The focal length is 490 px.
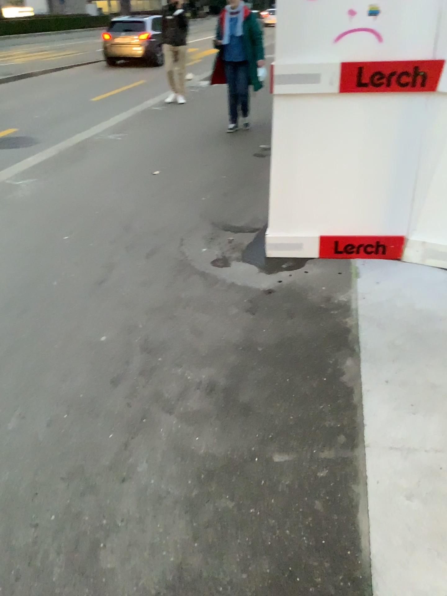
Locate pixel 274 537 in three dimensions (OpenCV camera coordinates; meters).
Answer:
(0.16, 0.73, 1.47)

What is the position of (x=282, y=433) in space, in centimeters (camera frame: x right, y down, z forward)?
(22, 52, 183)

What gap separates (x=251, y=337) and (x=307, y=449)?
73 centimetres

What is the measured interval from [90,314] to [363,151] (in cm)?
175

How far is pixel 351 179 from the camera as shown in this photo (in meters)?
2.85

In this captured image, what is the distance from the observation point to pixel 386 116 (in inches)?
104

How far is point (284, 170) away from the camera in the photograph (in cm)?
289

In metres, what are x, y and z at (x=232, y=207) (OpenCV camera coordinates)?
(0.08, -0.68, 3.99)

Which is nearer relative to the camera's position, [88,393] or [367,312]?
[88,393]

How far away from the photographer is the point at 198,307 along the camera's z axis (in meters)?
2.66

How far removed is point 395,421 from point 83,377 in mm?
1317

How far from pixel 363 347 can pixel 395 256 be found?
3.15ft

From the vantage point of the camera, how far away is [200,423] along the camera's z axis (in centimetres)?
189

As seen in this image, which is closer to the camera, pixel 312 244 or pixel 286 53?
pixel 286 53

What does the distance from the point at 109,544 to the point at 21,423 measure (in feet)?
2.32

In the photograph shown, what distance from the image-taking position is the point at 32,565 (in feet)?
4.64

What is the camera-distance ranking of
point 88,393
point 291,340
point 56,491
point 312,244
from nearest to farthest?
point 56,491, point 88,393, point 291,340, point 312,244

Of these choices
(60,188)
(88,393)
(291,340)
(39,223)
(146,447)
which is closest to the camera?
(146,447)

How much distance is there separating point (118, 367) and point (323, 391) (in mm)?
914

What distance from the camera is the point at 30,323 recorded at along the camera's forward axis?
2.62 metres

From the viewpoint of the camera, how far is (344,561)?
4.55 ft

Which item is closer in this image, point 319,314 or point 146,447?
point 146,447

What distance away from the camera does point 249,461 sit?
172cm
